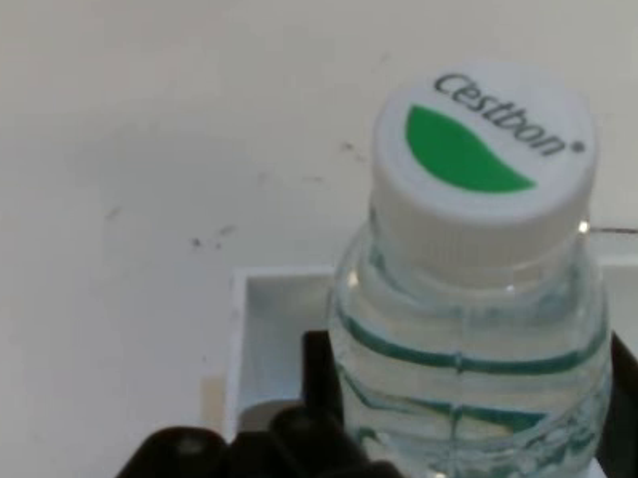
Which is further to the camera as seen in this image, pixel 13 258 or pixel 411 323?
pixel 13 258

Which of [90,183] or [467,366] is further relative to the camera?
[90,183]

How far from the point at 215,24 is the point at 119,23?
0.045 m

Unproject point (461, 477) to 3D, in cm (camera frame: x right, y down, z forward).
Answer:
(2.4, 4.0, 16.6)

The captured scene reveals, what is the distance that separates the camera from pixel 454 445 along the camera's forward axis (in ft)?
0.530

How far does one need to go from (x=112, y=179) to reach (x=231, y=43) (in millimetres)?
85

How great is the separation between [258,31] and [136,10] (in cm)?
6.0

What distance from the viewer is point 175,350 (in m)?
0.340

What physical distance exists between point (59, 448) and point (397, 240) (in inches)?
8.65

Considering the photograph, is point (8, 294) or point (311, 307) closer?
point (311, 307)

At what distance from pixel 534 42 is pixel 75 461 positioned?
24.8cm

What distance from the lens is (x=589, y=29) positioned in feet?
1.350

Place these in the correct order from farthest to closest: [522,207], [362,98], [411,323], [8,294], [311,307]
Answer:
1. [362,98]
2. [8,294]
3. [311,307]
4. [411,323]
5. [522,207]

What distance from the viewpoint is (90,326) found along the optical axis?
34.8 cm

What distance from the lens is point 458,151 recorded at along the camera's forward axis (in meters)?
0.134

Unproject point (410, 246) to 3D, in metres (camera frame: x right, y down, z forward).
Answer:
(0.013, 0.001, 0.138)

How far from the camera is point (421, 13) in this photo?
1.392 feet

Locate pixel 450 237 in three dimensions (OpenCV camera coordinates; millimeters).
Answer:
(18, 0, 132)

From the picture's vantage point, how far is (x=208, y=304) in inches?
13.78

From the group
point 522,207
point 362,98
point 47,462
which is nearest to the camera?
point 522,207

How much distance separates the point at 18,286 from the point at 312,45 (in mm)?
161

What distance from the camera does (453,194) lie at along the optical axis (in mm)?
130

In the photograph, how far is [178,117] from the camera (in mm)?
402
